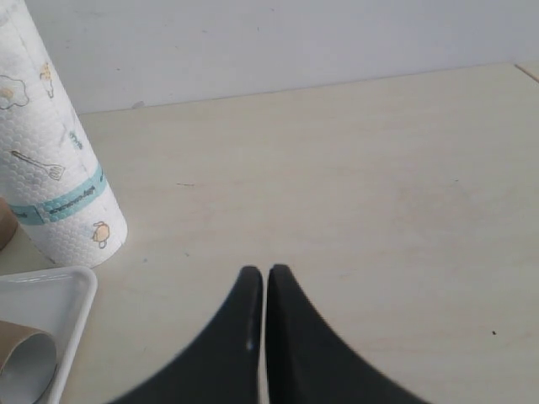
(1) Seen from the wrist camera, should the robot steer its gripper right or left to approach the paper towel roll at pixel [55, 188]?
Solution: Left.
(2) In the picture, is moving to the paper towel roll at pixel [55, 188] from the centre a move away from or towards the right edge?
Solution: Away from.
